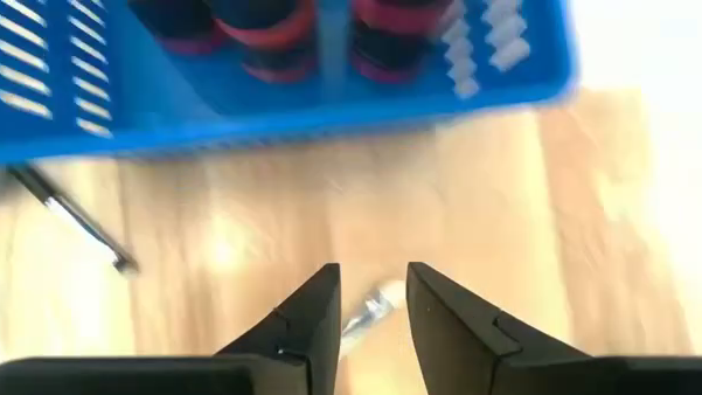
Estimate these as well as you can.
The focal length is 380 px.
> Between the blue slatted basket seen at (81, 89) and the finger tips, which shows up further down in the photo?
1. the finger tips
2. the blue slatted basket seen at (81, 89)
1
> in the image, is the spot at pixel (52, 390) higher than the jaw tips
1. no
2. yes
1
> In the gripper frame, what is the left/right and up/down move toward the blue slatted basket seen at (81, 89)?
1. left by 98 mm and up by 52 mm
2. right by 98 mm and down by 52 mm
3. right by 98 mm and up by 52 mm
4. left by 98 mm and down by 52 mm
1
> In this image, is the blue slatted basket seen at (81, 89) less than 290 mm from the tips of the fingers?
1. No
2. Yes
2
